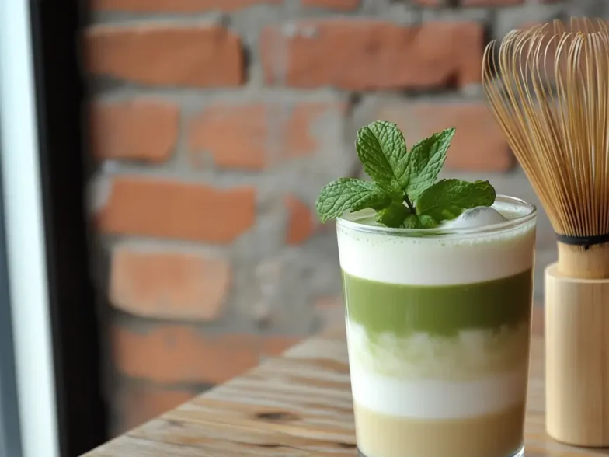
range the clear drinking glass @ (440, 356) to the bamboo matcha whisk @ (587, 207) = 9cm
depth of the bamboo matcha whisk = 54cm
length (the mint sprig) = 6cm
